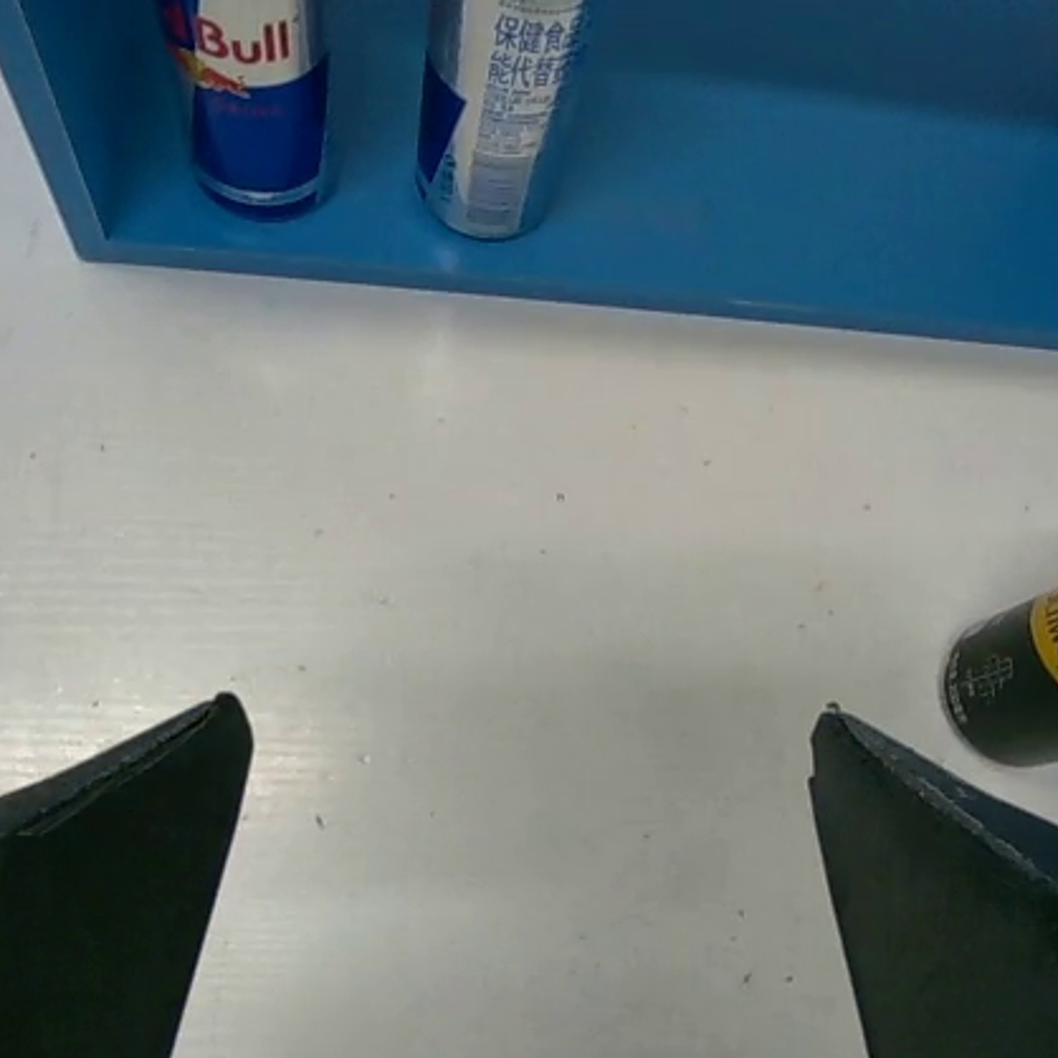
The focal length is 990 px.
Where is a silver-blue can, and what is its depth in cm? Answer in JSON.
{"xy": [504, 56], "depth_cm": 29.5}
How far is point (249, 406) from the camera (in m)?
0.353
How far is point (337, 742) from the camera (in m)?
0.325
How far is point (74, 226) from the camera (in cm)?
33.8
